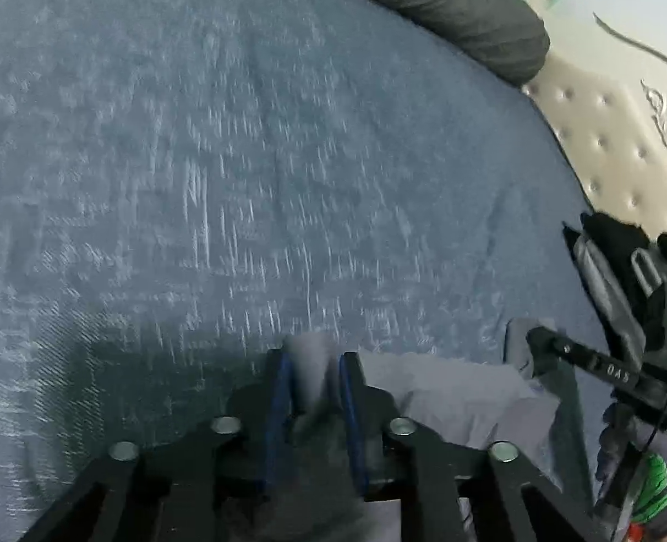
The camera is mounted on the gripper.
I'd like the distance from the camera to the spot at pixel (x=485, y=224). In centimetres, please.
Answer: Roughly 30.0 cm from the viewpoint.
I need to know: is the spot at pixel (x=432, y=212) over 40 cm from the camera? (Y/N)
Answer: N
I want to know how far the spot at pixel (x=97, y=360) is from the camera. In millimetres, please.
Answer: It's about 90 mm away.
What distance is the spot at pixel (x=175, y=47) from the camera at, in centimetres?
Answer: Depth: 17.2 cm.
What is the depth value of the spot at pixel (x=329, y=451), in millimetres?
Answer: About 123 mm from the camera.
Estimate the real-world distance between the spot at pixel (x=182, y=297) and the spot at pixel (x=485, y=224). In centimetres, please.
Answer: I'd say 27.6 cm.
